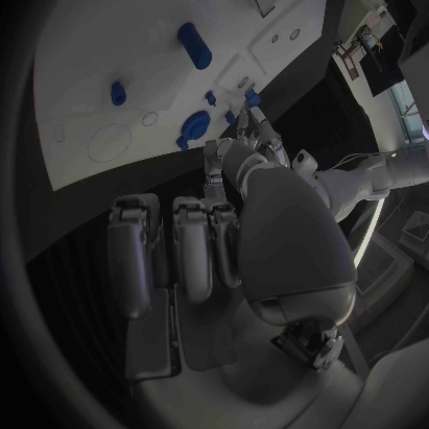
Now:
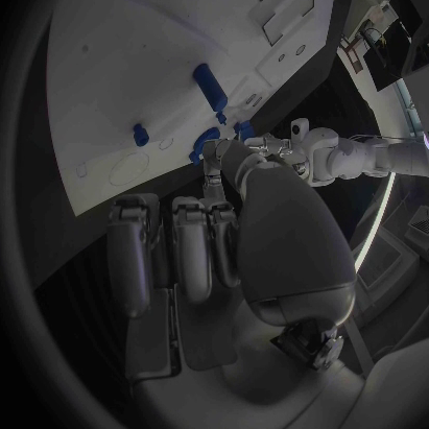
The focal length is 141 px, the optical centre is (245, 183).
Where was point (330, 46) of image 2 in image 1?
[326, 39]
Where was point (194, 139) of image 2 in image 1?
[182, 121]
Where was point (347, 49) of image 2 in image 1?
[343, 56]
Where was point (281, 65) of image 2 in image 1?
[275, 48]
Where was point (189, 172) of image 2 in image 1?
[179, 164]
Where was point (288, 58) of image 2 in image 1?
[282, 42]
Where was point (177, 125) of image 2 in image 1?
[162, 96]
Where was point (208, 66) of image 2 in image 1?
[194, 26]
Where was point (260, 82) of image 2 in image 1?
[253, 65]
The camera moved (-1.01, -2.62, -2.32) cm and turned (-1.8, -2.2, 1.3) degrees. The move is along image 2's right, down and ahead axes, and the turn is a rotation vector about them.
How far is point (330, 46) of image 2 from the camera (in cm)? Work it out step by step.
Match in image 1: (326, 39)
Lens distortion: too large to triangulate
Depth by eye ≈ 28.1 cm
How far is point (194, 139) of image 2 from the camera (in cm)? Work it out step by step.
Match in image 1: (182, 121)
Lens distortion: too large to triangulate
Depth by eye ≈ 25.0 cm
